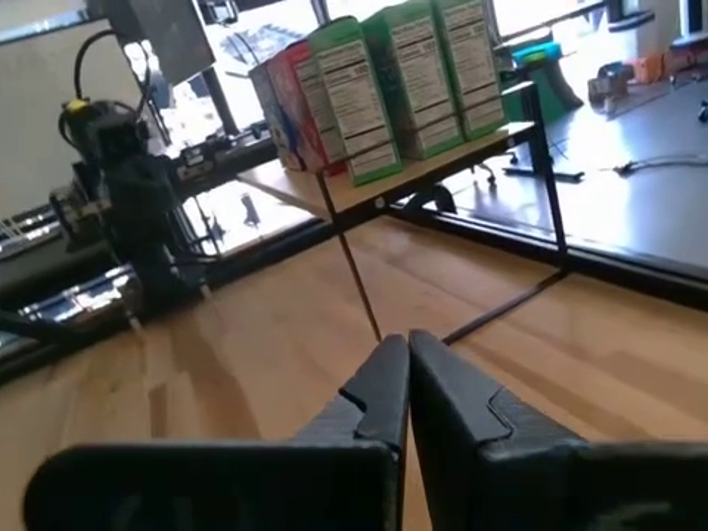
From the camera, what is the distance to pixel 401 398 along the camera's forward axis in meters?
0.071

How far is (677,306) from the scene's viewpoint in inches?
14.31

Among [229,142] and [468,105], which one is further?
[229,142]

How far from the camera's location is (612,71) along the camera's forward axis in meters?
4.316

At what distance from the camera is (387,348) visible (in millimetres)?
91

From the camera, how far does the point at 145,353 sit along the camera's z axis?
1.973ft

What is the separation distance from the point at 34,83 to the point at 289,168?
2943mm

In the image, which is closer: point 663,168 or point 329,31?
point 329,31

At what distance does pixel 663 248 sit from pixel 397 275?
6.273 feet

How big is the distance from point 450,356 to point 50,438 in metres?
0.534

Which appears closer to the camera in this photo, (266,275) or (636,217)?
(266,275)

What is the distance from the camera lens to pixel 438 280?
53.0 cm

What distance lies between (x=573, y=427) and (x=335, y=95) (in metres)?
0.284

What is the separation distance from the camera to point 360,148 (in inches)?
14.97

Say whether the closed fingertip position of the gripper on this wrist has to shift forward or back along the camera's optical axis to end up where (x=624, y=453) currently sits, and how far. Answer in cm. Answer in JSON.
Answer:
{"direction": "back", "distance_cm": 7.4}

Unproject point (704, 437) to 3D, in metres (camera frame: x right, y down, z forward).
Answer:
(0.195, 0.096, 0.259)

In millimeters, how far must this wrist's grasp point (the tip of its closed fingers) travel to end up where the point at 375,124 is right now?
296

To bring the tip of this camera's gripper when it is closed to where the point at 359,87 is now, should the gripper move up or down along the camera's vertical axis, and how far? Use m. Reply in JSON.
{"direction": "up", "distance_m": 0.154}

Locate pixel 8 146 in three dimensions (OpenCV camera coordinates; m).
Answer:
(-2.015, -0.692, 2.810)

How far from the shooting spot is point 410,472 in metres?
0.304

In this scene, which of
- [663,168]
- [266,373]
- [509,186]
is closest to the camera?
[266,373]

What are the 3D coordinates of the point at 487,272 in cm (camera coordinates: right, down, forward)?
(14.4, 0.7, 51.3)

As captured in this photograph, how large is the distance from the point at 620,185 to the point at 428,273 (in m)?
2.660

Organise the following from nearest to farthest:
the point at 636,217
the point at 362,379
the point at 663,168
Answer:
the point at 362,379, the point at 636,217, the point at 663,168

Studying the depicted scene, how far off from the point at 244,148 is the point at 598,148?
10.270 ft

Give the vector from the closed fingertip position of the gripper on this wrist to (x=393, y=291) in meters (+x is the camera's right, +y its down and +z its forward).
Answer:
(0.031, 0.011, 0.435)

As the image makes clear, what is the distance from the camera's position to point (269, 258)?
76.1cm
